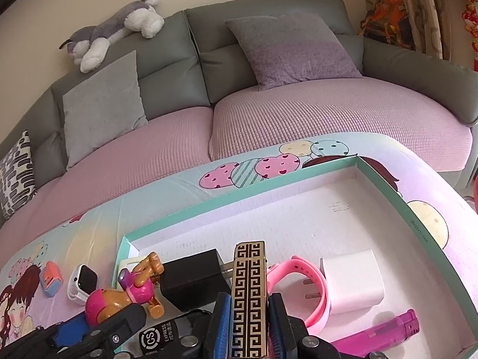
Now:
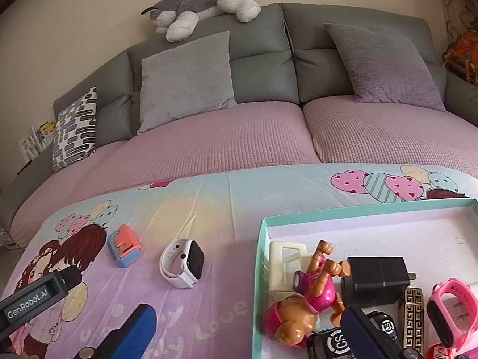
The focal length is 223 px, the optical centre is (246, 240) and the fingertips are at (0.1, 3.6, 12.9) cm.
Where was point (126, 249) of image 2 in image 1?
[49, 281]
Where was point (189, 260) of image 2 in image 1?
[81, 281]
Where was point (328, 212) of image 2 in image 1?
[179, 214]
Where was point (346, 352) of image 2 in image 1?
[155, 347]
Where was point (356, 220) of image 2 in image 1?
[211, 215]
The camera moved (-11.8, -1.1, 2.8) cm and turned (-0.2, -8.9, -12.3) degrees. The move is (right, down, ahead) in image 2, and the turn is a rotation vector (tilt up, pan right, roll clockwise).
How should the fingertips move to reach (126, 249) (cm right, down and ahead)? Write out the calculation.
Match in image 1: (49, 281)
Lens distortion: too large to triangulate
Depth by eye ~ 26.0 cm
Right of the camera ~ -15.7 cm
Down from the camera ~ 1.1 cm
Offset = (right, down, depth) - fingertips = (-15.7, 1.1, 26.0) - (0.1, 3.6, 12.9) = (-15.8, -2.5, 13.1) cm
Between the fingers? no
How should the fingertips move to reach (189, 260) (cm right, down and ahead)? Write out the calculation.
Match in image 1: (81, 281)
Lens distortion: too large to triangulate
Depth by eye ~ 21.9 cm
Right of the camera = (x - centre x) * depth / focal length = (189 - 246) * 21.9 / 223 = -5.6 cm
Down from the camera = (y - centre y) * depth / focal length = (260 - 240) * 21.9 / 223 = 2.0 cm
Offset = (right, down, depth) - fingertips = (-5.6, 2.0, 21.9) - (0.1, 3.6, 12.9) = (-5.7, -1.6, 9.0) cm
Between the fingers? no
